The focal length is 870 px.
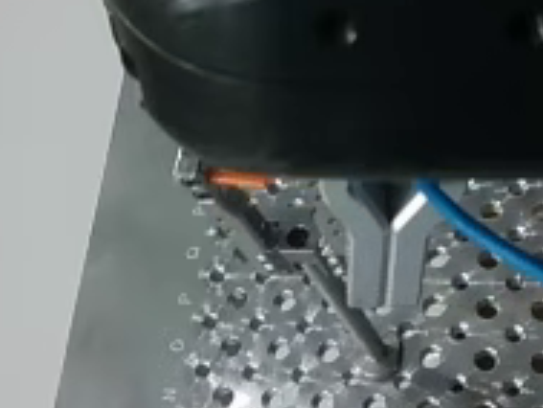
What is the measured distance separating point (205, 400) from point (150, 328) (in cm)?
4.0

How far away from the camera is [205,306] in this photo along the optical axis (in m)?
0.356

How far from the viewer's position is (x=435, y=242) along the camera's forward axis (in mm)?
340

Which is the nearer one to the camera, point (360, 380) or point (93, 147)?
point (360, 380)

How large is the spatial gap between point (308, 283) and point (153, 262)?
69 millimetres

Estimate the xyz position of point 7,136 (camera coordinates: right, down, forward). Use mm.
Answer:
(-126, -32, 426)

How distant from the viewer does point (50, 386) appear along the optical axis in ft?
1.202

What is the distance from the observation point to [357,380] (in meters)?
0.327

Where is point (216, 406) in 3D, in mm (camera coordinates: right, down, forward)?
(-21, 78, 337)

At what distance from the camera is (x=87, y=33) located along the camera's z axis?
0.439 metres

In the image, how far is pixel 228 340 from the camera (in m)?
0.346

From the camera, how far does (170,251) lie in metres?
0.371

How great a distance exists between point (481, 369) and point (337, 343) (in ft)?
0.180

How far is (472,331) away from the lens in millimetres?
321

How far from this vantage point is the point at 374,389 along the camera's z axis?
1.056ft

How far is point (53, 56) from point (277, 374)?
0.205 m

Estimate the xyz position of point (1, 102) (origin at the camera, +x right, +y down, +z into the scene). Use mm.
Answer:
(-132, -50, 437)

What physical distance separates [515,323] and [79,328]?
0.177 meters

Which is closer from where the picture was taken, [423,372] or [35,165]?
[423,372]

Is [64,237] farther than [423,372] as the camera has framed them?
Yes

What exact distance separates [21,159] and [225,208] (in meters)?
0.248
